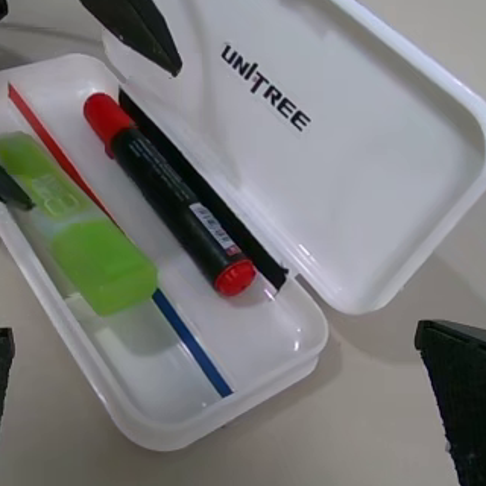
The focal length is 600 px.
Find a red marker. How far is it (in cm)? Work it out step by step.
Location: (216, 254)
Endpoints: (152, 205), (183, 181)
Span in the image = sqrt((183 - 152)^2 + (205 - 181)^2) = 39 px
Actual span: about 1.6 cm
Depth = focal length * actual span / span in the image = 600 * 1.6 / 39 = 24.6 cm
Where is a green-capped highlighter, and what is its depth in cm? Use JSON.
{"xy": [114, 277], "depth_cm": 21.1}
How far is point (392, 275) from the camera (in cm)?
20.3
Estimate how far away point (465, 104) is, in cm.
17.2
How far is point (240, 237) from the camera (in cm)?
24.1
